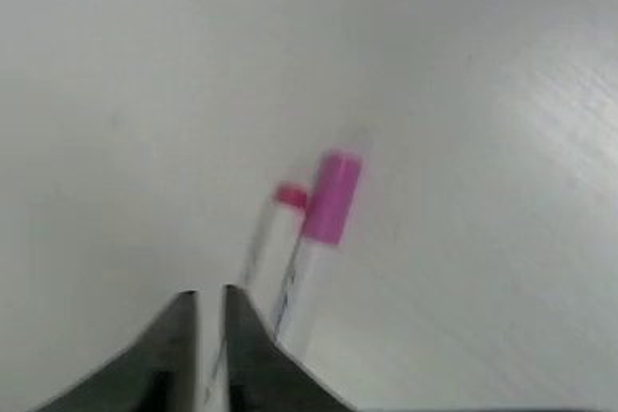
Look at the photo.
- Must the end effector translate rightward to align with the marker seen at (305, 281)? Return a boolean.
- true
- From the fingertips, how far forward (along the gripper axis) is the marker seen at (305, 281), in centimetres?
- The gripper's remaining advance to be level with the marker seen at (305, 281) is 4.0 centimetres.
